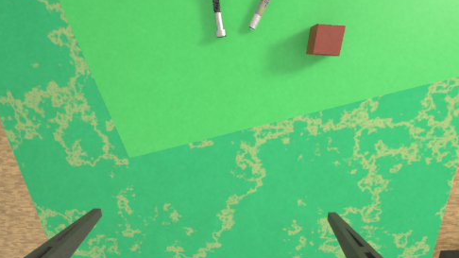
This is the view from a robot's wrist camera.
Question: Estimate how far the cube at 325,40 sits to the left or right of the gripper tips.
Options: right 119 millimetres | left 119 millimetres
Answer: right 119 millimetres

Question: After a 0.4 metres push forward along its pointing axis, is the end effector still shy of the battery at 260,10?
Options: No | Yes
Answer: No

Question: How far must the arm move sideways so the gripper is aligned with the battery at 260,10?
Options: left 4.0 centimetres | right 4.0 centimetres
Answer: right 4.0 centimetres

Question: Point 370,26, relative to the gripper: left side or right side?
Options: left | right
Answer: right

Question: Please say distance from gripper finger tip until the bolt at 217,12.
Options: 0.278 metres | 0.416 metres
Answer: 0.278 metres

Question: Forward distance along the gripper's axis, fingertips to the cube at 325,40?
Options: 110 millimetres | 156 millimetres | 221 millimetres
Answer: 221 millimetres

